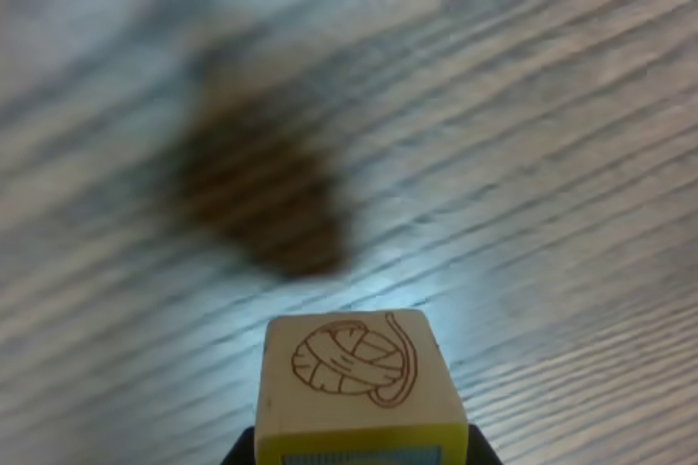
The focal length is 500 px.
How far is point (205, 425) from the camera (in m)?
0.140
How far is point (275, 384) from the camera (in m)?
0.076
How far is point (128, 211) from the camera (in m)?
0.112
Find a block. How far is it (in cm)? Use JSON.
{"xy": [359, 421], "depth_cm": 6.9}
